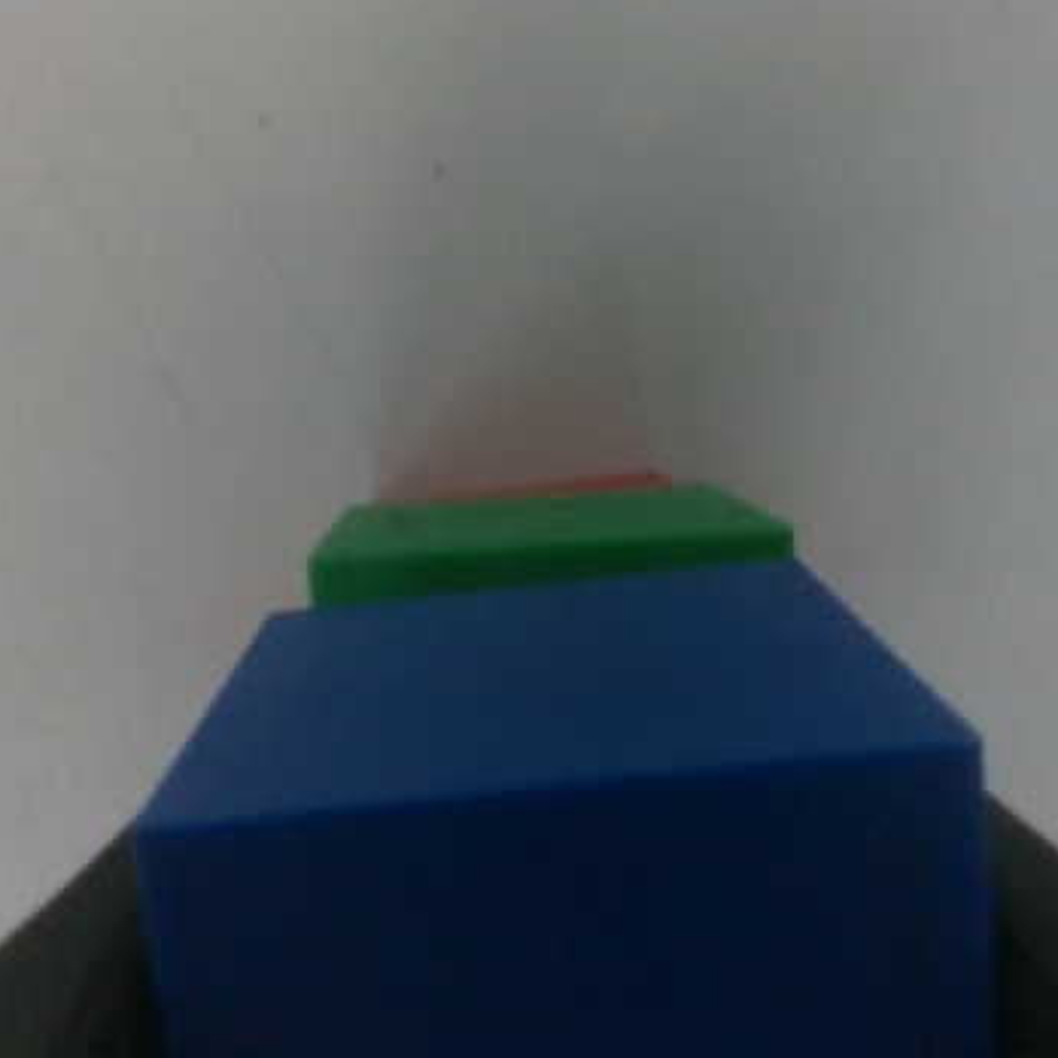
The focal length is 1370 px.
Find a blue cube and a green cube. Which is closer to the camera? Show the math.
Blue cube: at (563, 819), depth ≈ 9.3 cm
Green cube: at (399, 551), depth ≈ 19.0 cm
Compare the depths: 9.3 < 19.0
Answer: blue cube
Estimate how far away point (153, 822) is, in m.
0.095
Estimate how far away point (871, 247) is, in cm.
23.2
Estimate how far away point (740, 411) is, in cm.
23.5
